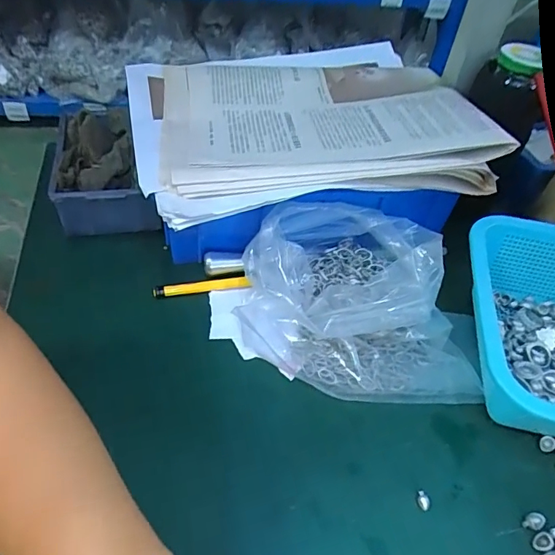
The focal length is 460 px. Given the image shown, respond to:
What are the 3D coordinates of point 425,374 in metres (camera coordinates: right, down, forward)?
(0.116, 0.076, 0.359)

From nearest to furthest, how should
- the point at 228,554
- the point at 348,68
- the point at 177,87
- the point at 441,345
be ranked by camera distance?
the point at 228,554, the point at 441,345, the point at 177,87, the point at 348,68

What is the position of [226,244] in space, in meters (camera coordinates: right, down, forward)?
(-0.046, -0.030, 0.413)

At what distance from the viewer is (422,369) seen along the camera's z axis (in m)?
0.362

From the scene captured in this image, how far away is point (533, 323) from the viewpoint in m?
0.401

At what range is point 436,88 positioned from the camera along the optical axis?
1.405ft

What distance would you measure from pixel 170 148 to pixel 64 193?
0.346 feet

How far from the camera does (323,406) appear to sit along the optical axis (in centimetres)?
34.5

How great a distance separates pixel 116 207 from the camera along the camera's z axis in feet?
1.360

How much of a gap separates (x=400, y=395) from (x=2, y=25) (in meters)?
2.806

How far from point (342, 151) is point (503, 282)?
7.56 inches

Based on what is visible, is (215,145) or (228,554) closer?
(228,554)

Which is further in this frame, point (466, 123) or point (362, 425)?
point (466, 123)

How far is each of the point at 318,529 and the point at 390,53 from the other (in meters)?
0.454

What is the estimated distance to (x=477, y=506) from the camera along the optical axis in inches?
11.99

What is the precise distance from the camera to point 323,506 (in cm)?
29.8

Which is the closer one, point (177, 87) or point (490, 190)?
point (490, 190)

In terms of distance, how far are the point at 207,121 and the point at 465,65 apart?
0.832ft

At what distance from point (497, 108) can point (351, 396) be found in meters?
0.305

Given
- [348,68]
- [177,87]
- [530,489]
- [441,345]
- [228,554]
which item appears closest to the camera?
[228,554]

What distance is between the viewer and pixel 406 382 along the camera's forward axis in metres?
0.356

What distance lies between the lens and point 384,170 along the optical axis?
1.169 feet

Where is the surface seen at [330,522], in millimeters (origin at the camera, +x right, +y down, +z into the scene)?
(34, 156, 291)
